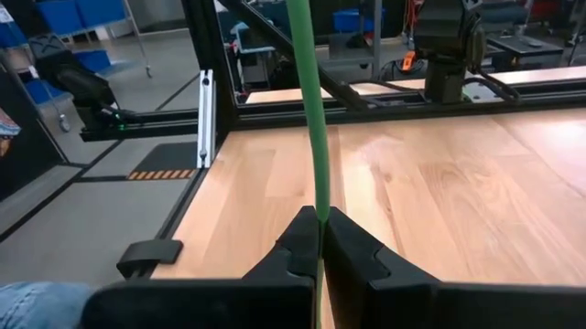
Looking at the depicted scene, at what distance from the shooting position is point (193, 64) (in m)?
3.989

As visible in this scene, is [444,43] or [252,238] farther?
[444,43]

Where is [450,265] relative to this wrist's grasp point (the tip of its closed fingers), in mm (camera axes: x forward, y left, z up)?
(137, -121, -65)

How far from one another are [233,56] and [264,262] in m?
2.477

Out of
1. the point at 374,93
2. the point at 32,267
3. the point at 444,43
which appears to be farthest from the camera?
the point at 32,267

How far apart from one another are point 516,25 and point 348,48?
2135mm

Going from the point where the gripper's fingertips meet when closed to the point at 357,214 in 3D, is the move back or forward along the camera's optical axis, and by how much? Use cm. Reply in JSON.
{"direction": "forward", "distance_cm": 19.9}

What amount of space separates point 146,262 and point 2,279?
1.648m

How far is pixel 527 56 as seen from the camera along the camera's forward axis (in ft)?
5.563

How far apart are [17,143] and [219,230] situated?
2376mm

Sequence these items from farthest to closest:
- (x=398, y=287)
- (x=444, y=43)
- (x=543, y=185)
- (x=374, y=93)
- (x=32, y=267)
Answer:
(x=32, y=267)
(x=374, y=93)
(x=444, y=43)
(x=543, y=185)
(x=398, y=287)

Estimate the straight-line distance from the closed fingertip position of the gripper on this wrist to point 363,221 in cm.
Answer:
20.2

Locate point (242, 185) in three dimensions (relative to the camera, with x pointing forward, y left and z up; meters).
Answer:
(0.375, 0.066, -0.024)

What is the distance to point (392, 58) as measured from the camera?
3422 millimetres

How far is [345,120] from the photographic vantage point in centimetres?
48.0

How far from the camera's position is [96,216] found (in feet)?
5.381

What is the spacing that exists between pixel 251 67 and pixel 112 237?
1625 millimetres

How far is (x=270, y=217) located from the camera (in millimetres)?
320

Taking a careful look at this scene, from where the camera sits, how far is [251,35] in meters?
2.178

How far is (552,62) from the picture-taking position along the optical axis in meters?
1.704

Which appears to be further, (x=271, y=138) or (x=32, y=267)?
(x=32, y=267)

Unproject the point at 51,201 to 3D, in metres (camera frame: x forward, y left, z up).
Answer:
(1.816, 1.505, -0.221)

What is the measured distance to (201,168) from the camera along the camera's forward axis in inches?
16.53

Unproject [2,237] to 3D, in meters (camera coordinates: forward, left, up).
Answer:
(1.580, 1.571, -0.384)

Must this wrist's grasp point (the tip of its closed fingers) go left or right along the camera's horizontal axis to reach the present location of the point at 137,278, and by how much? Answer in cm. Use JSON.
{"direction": "left", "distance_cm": 15.5}

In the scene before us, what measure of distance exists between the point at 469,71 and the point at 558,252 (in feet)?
0.953

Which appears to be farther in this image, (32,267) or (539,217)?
(32,267)
